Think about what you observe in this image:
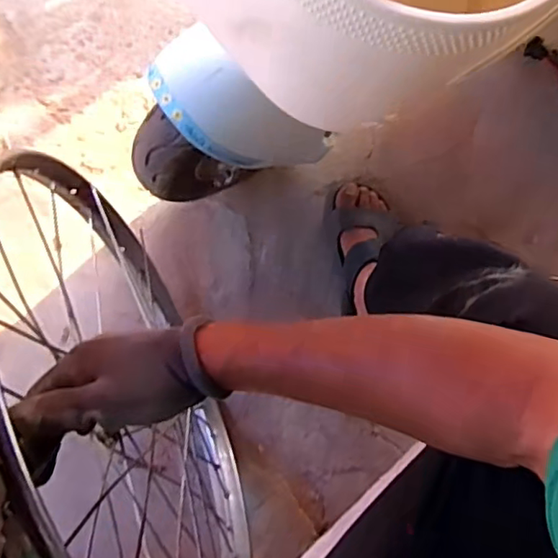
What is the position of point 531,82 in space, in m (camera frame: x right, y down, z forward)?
(0.441, -0.342, 0.919)

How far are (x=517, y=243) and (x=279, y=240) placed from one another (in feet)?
1.27

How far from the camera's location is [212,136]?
61.4cm

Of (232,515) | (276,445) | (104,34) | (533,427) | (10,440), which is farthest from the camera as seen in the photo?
(104,34)

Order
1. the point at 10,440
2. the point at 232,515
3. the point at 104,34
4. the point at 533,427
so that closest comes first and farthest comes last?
the point at 533,427 → the point at 10,440 → the point at 232,515 → the point at 104,34

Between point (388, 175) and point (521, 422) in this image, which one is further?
point (388, 175)

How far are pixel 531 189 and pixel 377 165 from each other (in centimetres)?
26.2

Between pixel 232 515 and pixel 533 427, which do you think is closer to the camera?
pixel 533 427

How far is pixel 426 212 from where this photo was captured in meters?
0.93

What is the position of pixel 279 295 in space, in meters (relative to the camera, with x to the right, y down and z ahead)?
(0.006, 0.021, 0.901)

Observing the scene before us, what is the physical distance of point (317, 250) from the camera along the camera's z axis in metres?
0.90

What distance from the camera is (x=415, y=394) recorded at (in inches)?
13.64

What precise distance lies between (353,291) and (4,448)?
53.6 centimetres

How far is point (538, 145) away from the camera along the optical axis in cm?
91.3

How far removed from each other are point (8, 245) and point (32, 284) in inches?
2.92

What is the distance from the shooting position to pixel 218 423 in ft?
2.78

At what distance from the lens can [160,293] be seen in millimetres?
864

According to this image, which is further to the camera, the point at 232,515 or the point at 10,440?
the point at 232,515

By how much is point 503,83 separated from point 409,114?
0.18m

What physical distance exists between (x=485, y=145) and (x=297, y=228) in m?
0.35

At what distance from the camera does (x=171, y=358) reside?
1.338 ft

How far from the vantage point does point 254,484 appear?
848 mm

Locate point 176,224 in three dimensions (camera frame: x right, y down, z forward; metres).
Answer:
(-0.153, -0.090, 0.908)
